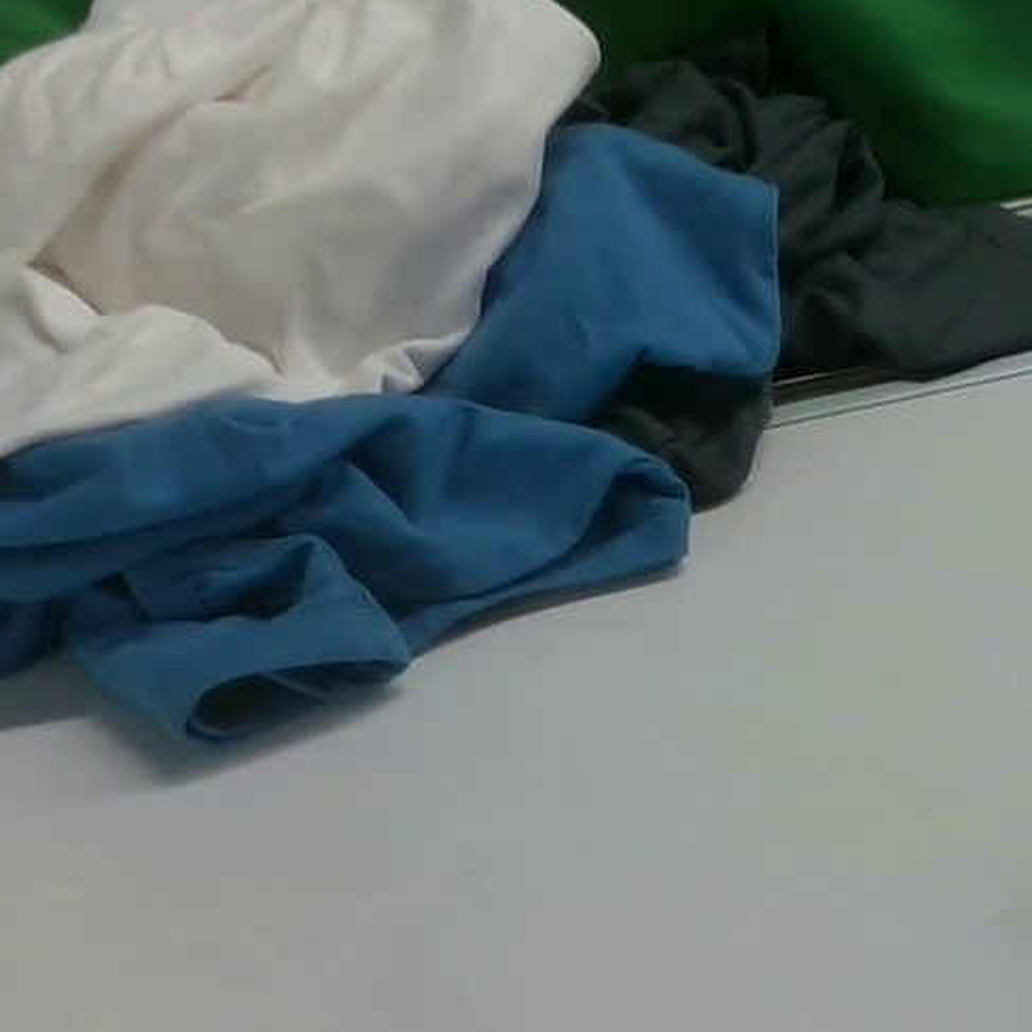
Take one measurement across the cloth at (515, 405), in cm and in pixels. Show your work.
True size ≈ 21.0 cm
Endpoints: (77, 661), (773, 256)
Apparent size = √((773 - 77)² + (661 - 256)²) = 805 px
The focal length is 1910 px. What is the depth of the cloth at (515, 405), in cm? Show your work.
Distance from the camera = focal length · true size / apparent size = 1910 · 21.0 / 805 = 49.8 cm
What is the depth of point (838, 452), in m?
0.518
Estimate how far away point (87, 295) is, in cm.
51.6
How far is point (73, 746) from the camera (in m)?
0.452
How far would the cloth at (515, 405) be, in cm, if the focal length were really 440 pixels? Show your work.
Distance from the camera = focal length · true size / apparent size = 440 · 21.0 / 805 = 11.5 cm
